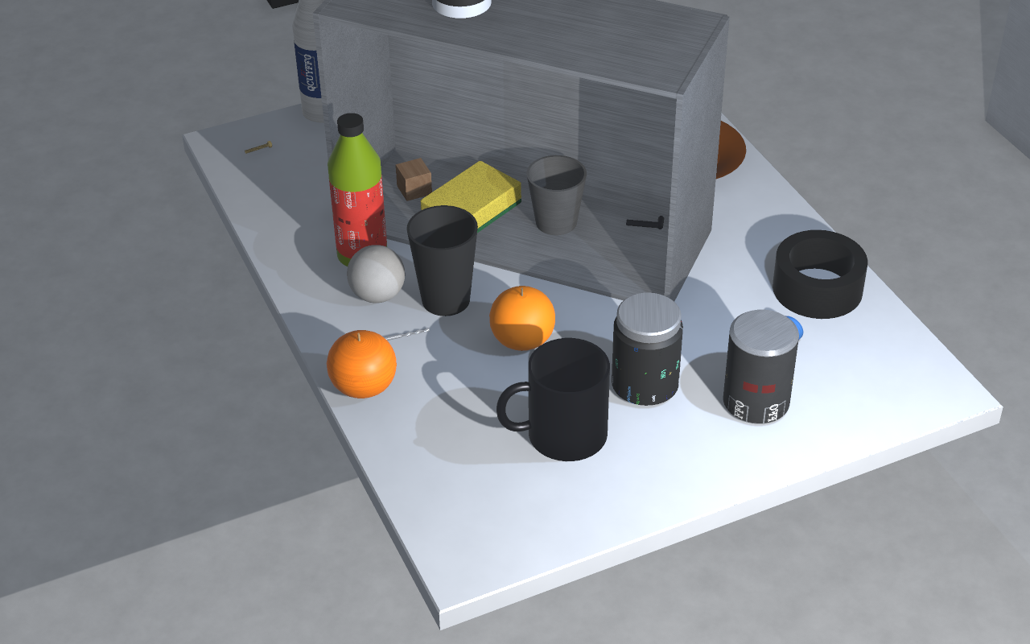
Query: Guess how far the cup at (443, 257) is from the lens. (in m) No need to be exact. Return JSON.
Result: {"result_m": 1.9}
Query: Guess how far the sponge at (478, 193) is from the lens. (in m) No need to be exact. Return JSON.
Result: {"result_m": 2.1}
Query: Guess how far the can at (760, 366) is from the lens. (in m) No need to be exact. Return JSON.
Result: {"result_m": 1.8}
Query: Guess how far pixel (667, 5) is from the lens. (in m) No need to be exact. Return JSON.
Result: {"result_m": 1.9}
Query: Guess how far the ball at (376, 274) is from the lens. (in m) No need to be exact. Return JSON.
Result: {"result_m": 2.0}
